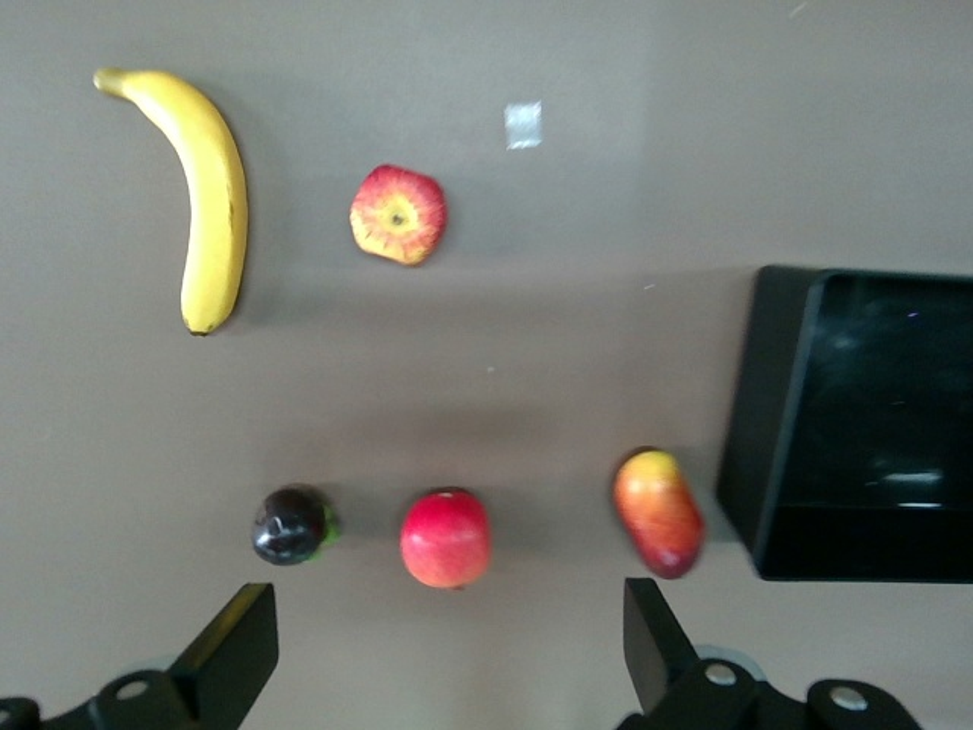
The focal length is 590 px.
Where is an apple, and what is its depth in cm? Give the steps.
Position in the image: (397, 216)
Opposite edges: (353, 199), (443, 229)
Span in pixels = sqrt((443 - 353)^2 + (229 - 199)^2) = 95 px
Physical span: about 6.3 cm
Depth = focal length * physical span / span in pixels = 590 * 6.3 / 95 = 39.1 cm
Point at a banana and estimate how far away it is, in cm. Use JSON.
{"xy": [174, 105], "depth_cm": 40.3}
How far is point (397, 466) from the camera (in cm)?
51.6
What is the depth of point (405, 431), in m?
0.51
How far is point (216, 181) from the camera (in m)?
0.41
